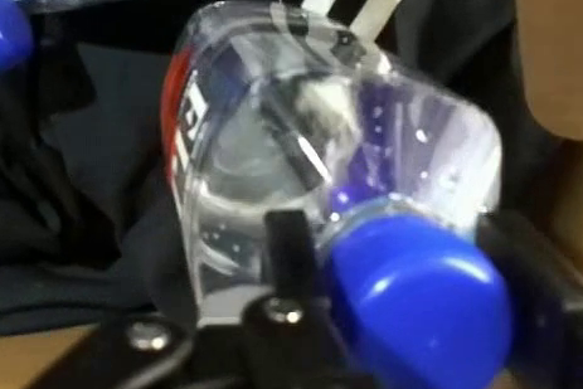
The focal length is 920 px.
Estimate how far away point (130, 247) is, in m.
0.397
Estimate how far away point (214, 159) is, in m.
0.197
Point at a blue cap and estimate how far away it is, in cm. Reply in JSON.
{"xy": [418, 285], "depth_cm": 14.4}
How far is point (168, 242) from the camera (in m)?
0.379
